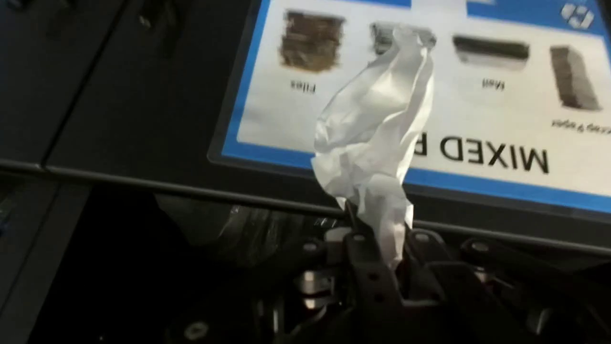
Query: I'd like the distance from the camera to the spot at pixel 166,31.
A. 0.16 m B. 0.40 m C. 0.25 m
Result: C.
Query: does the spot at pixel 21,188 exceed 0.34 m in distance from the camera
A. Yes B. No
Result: B.
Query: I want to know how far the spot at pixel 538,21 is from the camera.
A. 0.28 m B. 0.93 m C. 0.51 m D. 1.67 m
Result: A.
